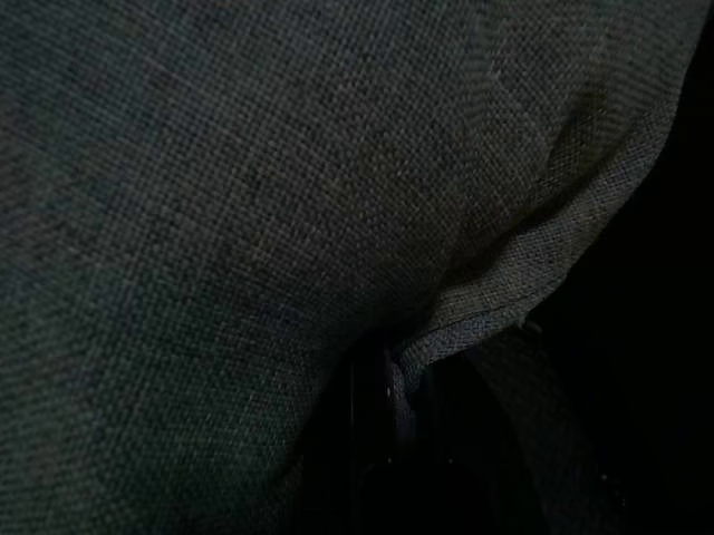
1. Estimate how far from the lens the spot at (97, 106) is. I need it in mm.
About 52 mm.
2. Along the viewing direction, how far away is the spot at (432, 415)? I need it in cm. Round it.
Maybe 7 cm.
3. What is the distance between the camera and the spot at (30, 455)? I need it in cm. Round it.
Maybe 5 cm.
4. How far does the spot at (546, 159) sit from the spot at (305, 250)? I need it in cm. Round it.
I'd say 4 cm.
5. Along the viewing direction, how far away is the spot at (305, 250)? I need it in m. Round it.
The depth is 0.06 m.
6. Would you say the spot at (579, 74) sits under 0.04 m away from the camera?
no
